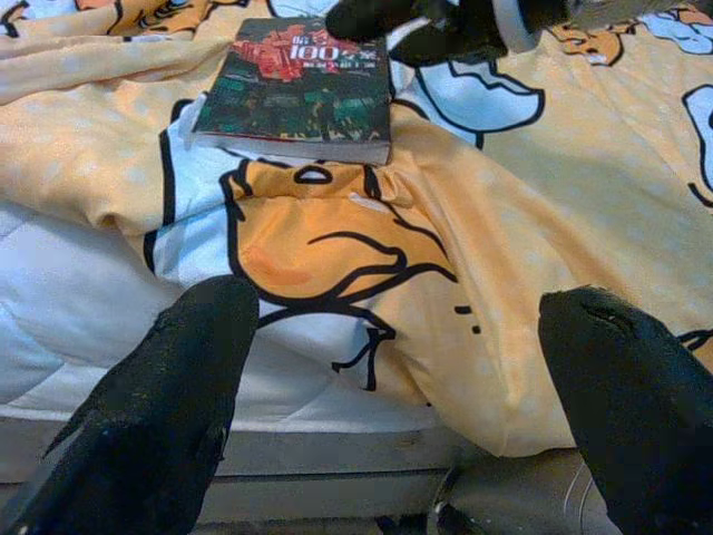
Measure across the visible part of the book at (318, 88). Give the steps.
Actual size ≈ 12.5 cm
Edges: (216, 79), (388, 95)
Apparent size = √((388 − 216)² + (95 − 79)²) = 173 px
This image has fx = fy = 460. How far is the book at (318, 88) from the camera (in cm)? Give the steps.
Distance = focal length × actual size / apparent size = 460 × 12.5 / 173 = 33.2 cm
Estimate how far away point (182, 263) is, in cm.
24.6
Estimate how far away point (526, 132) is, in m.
0.370
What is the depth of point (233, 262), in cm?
24.9
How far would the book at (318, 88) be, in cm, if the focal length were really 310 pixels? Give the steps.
Distance = focal length × actual size / apparent size = 310 × 12.5 / 173 = 22.4 cm
